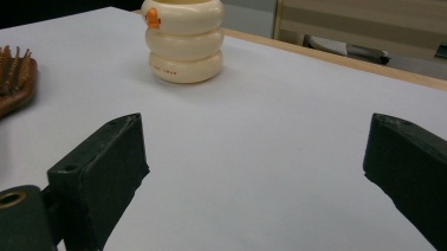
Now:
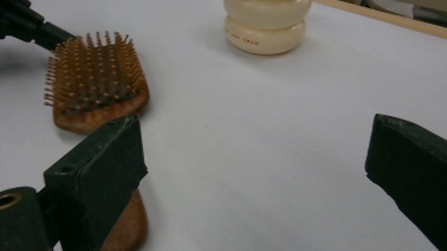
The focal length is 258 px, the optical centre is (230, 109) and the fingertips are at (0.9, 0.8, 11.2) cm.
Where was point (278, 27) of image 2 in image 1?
[194, 58]
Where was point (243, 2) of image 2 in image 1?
[161, 38]
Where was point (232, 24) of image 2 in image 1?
[154, 58]
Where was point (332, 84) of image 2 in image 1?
[243, 106]
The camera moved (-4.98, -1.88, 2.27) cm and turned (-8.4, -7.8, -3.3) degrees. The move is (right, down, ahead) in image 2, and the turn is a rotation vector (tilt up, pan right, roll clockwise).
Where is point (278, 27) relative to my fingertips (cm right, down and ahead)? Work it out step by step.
Same point in image 1: (194, 58)
Lens distortion: small
Corrected for the turn = (194, 58) rotated by (8.4, 7.8, 3.3) degrees = (233, 17)
Parallax in x = 233 − 278 = -45 px
Pixels from centre = 233 − 230 = 3 px
Depth = (focal length × move right − pixels from centre × move ahead) ÷ parallax = (258 × (-4.98) − 3 × 2.27) ÷ (-45) = (-1284.84 − 6.81) ÷ (-45) = -1291.65 ÷ (-45) = 28.7 cm
Right of the camera = (x − centre x) × depth ÷ focal length = (278 − 230) × 28.7 ÷ 258 = 5.3 cm
Down from the camera = (y − centre y) × depth ÷ focal length = (27 − 109) × 28.7 ÷ 258 = -9.1 cm
From the fingertips = (right, down, depth) − fingertips = (5.3, -9.1, 28.7) − (0.9, 0.8, 11.2) = (4.4, -9.9, 17.5) cm
Between the fingers? no
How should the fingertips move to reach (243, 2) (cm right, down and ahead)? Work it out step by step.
Same point in image 1: (161, 38)
Lens distortion: small
Corrected for the turn = (161, 38) rotated by (8.4, 7.8, 3.3) degrees = (200, -5)
Parallax in x = 200 − 243 = -43 px
Pixels from centre = 200 − 230 = -30 px
Depth = (focal length × move right − pixels from centre × move ahead) ÷ parallax = (258 × (-4.98) − (-30) × 2.27) ÷ (-43) = (-1284.84 − (-68.1)) ÷ (-43) = -1216.74 ÷ (-43) = 28.3 cm
Right of the camera = (x − centre x) × depth ÷ focal length = (243 − 230) × 28.3 ÷ 258 = 1.4 cm
Down from the camera = (y − centre y) × depth ÷ focal length = (2 − 109) × 28.3 ÷ 258 = -11.7 cm
From the fingertips = (right, down, depth) − fingertips = (1.4, -11.7, 28.3) − (0.9, 0.8, 11.2) = (0.5, -12.5, 17.1) cm
Between the fingers? no
